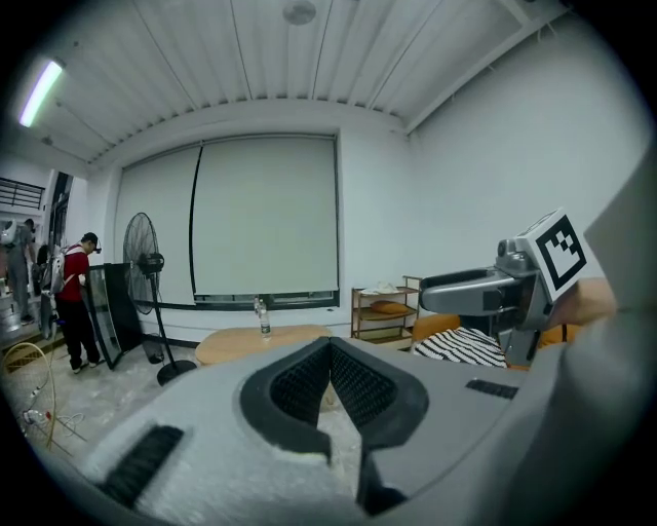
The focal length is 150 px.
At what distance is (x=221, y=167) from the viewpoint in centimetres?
149.7

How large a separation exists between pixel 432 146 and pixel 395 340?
2334mm

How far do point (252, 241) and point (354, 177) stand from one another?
4.522 ft

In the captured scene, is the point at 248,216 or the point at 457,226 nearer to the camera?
the point at 457,226

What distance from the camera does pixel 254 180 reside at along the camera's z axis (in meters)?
1.598

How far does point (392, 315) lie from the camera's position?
1.437 m

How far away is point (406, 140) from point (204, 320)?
11.564ft

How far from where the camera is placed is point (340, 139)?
5.240 ft

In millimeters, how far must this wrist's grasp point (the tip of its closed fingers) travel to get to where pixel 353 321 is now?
1697

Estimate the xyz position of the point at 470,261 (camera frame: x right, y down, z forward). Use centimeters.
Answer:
(138.2, -1.0, 121.4)

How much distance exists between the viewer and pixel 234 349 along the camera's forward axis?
2.884 ft

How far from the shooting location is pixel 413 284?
5.748ft

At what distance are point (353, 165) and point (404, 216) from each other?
86.4 cm

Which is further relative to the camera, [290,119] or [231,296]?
[231,296]

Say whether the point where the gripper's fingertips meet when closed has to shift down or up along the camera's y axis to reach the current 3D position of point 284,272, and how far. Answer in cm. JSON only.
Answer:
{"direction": "down", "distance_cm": 6.5}

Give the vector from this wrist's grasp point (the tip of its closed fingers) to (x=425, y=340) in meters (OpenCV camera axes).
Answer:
(0.756, 0.571, 0.938)

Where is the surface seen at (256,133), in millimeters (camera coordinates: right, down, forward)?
(-938, -1653, 1528)

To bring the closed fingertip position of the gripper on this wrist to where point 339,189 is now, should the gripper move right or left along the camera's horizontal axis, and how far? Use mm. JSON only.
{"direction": "right", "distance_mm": 106}

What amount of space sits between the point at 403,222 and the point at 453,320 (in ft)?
3.972

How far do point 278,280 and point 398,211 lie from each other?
1657 mm

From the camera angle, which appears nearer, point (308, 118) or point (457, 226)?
point (457, 226)

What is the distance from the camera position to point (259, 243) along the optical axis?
1663 mm

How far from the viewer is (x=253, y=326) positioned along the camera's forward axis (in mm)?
1498

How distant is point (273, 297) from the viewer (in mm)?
1921

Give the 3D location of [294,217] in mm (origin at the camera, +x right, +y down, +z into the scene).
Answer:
(-410, -522, 1724)
